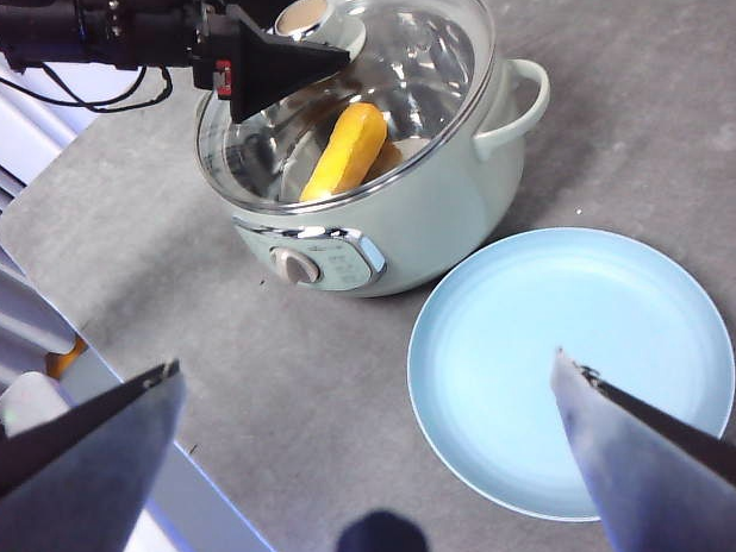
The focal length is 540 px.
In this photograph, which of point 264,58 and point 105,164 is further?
point 105,164

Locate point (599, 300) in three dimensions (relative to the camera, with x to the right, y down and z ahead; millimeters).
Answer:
(164, 17, 379)

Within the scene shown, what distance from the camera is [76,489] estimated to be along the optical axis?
3.53 inches

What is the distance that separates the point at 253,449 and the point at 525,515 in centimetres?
20.9

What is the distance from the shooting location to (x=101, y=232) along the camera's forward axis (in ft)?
2.123

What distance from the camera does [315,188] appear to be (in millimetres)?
434

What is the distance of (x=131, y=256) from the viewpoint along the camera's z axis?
0.604 meters

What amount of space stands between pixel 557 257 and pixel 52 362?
1.630 metres

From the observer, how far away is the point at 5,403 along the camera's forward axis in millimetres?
562

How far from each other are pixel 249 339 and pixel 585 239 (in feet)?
0.960

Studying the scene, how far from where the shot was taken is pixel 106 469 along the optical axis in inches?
3.84

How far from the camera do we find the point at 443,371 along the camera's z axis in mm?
392

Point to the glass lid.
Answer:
(376,70)

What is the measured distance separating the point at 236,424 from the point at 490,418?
206mm

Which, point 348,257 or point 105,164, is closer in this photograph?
point 348,257

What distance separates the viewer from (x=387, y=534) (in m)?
0.356

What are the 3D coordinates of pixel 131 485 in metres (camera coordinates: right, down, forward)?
(-0.046, 0.041, 0.106)

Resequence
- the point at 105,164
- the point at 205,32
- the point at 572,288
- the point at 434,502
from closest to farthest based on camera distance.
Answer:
the point at 205,32, the point at 434,502, the point at 572,288, the point at 105,164
